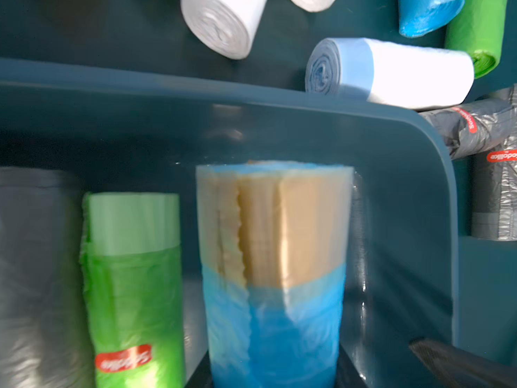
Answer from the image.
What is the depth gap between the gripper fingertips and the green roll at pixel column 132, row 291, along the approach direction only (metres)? 0.017 m
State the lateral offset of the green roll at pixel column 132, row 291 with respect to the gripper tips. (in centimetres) left 6.4 cm
